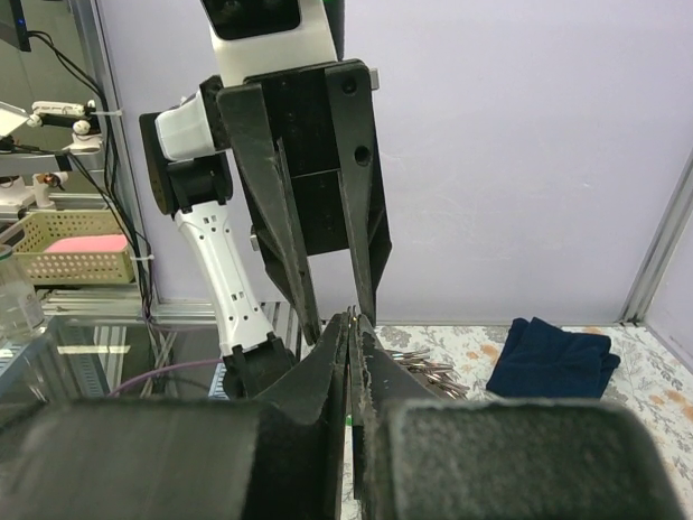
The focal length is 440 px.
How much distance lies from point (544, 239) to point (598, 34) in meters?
0.362

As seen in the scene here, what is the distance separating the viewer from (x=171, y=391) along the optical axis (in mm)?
691

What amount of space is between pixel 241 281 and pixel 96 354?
0.393 metres

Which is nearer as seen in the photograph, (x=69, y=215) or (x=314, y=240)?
(x=314, y=240)

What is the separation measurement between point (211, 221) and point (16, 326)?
472mm

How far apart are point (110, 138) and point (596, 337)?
0.896 m

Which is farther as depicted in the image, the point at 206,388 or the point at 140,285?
the point at 140,285

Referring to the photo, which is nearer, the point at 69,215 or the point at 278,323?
the point at 278,323

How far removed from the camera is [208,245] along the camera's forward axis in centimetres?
55.1

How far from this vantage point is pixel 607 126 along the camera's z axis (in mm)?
759

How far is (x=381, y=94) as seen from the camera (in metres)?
0.724

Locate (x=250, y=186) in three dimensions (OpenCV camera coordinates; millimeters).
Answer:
(-45, -34, 208)

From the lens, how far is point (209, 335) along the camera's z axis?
84.7 cm

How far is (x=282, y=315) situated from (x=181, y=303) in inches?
8.23

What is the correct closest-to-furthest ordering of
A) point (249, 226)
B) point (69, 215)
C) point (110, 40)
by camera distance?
point (110, 40), point (249, 226), point (69, 215)

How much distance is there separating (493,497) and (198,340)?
86.7cm

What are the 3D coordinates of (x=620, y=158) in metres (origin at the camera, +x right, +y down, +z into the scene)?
(0.500, -0.185, 0.788)

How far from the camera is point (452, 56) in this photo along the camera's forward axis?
2.296 feet

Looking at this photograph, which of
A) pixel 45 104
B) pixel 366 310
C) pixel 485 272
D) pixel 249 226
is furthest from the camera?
pixel 45 104

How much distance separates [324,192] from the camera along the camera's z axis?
0.793 ft

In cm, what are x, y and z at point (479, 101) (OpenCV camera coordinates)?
(22.3, -26.6, 73.4)

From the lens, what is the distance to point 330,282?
0.897 metres

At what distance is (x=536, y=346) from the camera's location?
2.526 ft
